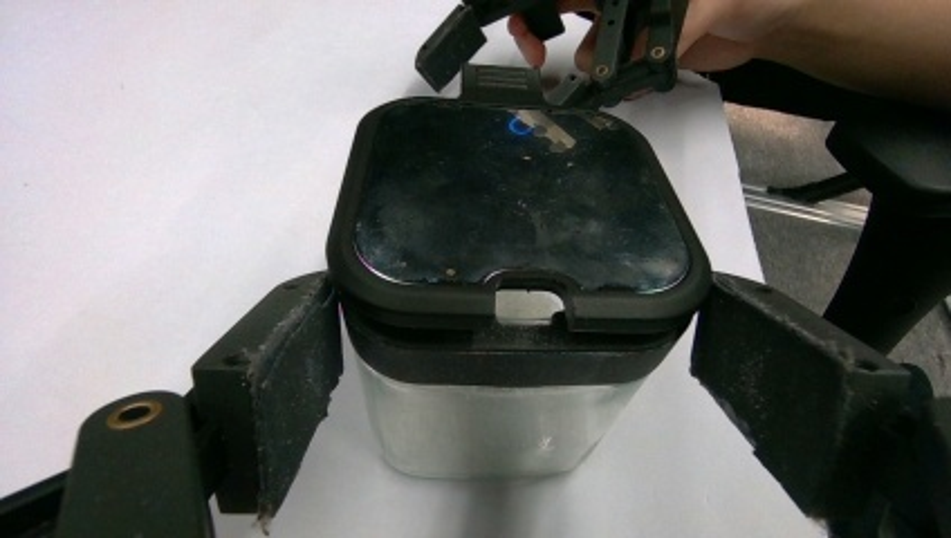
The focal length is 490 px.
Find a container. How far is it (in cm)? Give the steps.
Position in the image: (510, 207)
Opposite edges: (337, 288), (705, 288)
Apparent span = 705 - 337 = 368 px
True span ≈ 5.9 cm
Distance = focal length * true span / apparent span = 490 * 5.9 / 368 = 7.9 cm
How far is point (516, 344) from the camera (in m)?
0.077
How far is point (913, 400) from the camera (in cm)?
6.3
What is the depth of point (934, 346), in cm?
98.5
